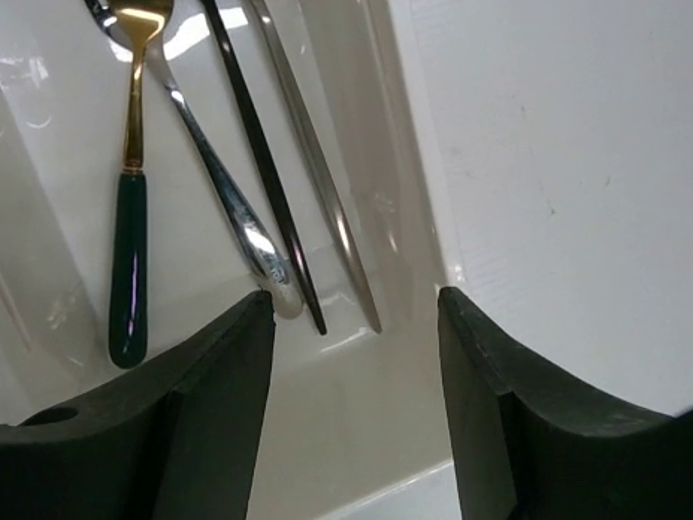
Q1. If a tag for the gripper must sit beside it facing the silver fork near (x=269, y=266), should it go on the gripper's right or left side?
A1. Left.

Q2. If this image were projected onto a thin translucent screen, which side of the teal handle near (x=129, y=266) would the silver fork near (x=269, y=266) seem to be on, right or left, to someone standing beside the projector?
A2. Right.

